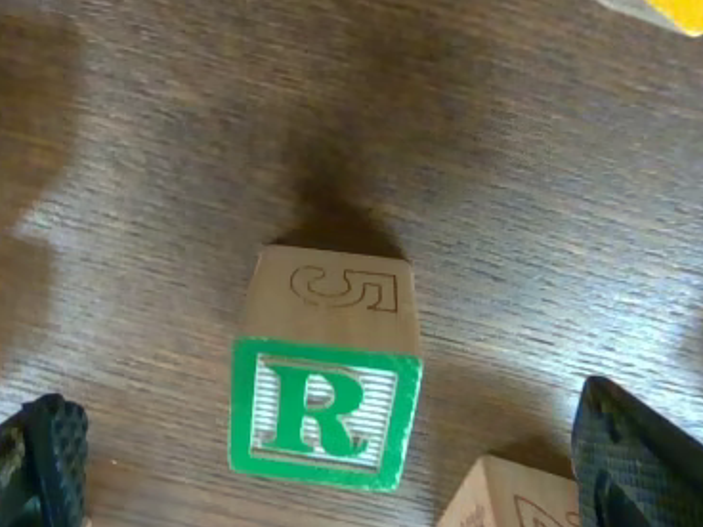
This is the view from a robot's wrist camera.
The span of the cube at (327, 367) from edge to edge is 29 mm.
